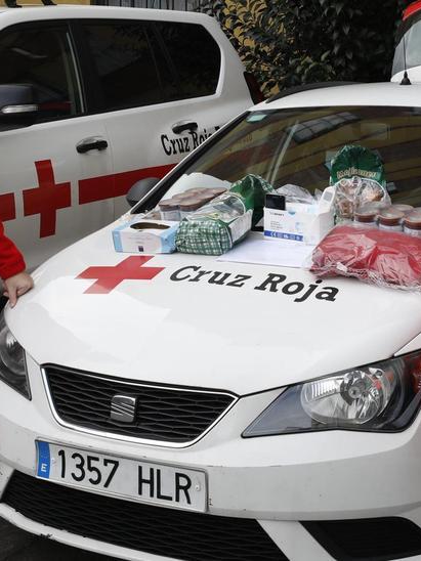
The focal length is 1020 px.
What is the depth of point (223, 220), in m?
3.430
